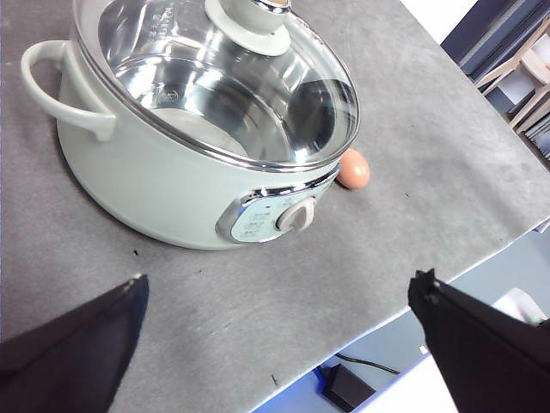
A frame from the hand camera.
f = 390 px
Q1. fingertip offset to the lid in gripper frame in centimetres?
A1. 5.9cm to the left / 5.5cm up / 31.1cm forward

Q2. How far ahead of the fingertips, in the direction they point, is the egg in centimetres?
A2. 37.3cm

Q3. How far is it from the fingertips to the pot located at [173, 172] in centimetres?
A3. 15.7cm

